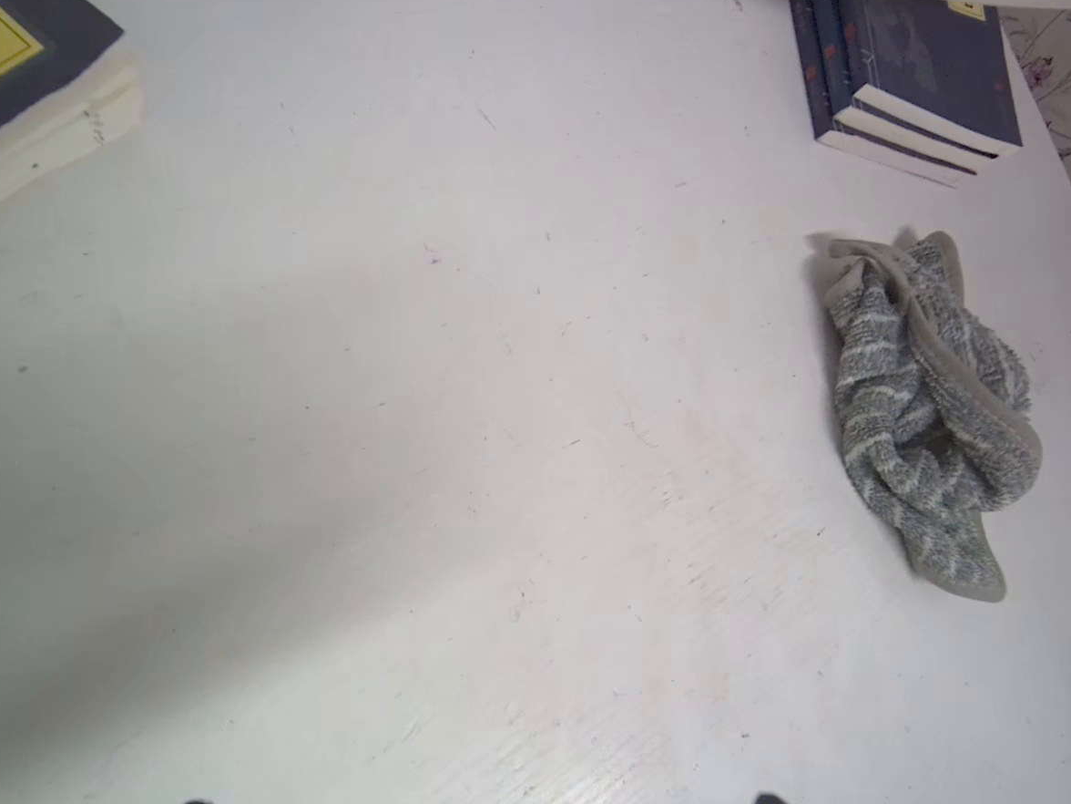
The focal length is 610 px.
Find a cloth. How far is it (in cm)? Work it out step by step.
Pixel: (932, 417)
Edge pixels: (915, 239), (957, 595)
Apparent span = √((957 - 915)² + (595 - 239)²) = 358 px
True span ≈ 18.0 cm
Depth = focal length × true span / apparent span = 610 × 18.0 / 358 = 30.7 cm
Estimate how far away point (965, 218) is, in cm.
38.5
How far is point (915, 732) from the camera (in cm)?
27.8
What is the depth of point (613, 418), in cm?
24.0
